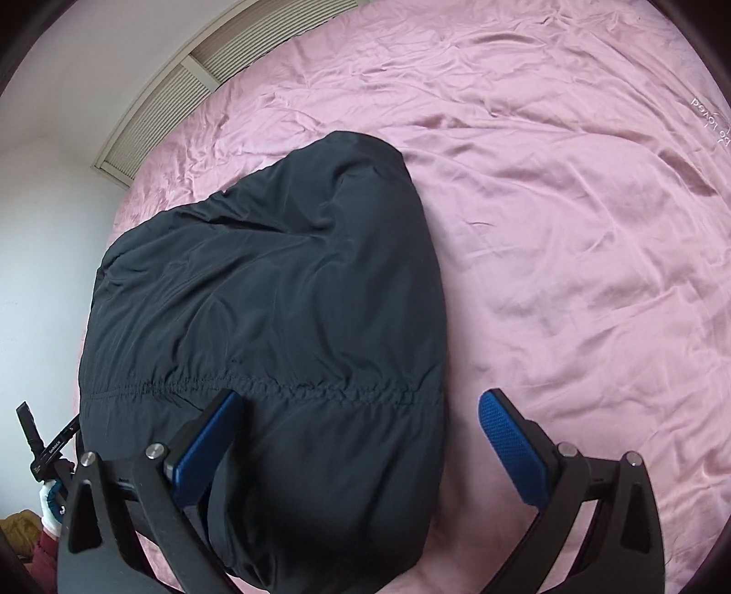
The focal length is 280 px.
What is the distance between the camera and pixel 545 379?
0.467 ft

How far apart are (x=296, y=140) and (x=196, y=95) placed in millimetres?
1026

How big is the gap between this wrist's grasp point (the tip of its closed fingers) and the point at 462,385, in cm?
7.3

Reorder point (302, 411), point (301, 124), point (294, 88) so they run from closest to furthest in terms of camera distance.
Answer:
point (302, 411) < point (301, 124) < point (294, 88)

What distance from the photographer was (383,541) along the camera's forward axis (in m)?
0.08

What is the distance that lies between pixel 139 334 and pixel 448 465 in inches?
8.41

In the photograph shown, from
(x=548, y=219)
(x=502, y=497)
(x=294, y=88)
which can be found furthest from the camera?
(x=294, y=88)

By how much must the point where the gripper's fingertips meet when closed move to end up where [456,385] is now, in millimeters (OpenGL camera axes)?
(59, -13, -38)

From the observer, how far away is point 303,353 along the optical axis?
116 millimetres

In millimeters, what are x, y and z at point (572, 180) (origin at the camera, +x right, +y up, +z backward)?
(159, 96, -151)

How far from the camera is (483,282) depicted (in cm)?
17.5

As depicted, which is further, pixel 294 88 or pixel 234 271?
pixel 294 88

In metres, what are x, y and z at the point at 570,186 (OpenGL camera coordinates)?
(0.156, 0.091, -0.152)

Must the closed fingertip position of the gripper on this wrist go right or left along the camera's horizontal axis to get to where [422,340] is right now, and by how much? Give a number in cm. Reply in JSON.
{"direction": "right", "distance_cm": 2.5}

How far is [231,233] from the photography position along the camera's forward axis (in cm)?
17.2

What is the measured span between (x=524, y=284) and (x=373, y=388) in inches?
4.86

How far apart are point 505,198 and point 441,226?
0.06 m

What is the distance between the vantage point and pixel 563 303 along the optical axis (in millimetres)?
145

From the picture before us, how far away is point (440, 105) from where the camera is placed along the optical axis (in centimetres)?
23.7

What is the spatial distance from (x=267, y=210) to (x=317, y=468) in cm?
15.9

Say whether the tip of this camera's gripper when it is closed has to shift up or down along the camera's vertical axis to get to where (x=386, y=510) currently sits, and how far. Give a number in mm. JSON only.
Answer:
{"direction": "down", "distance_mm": 42}

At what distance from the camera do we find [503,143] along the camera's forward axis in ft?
0.62

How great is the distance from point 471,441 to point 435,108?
0.31 meters

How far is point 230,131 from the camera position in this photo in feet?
1.50

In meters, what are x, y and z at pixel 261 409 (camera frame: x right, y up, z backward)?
(-0.043, -0.044, -0.110)

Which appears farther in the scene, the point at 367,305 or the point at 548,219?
the point at 548,219
